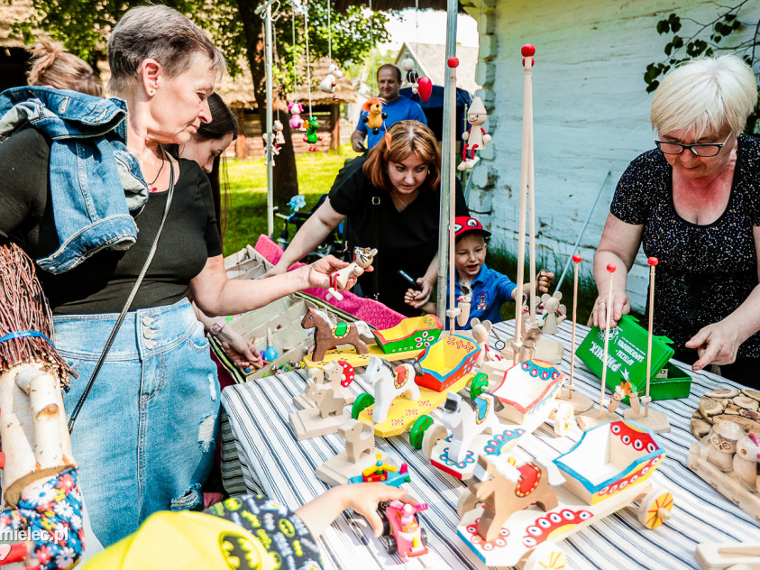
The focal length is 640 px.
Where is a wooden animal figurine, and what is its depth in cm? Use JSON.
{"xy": [509, 491], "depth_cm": 112.6}
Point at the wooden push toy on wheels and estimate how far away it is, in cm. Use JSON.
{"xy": [491, 417], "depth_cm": 139.3}
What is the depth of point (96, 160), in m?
1.338
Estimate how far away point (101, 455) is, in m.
1.424
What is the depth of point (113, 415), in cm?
142.7
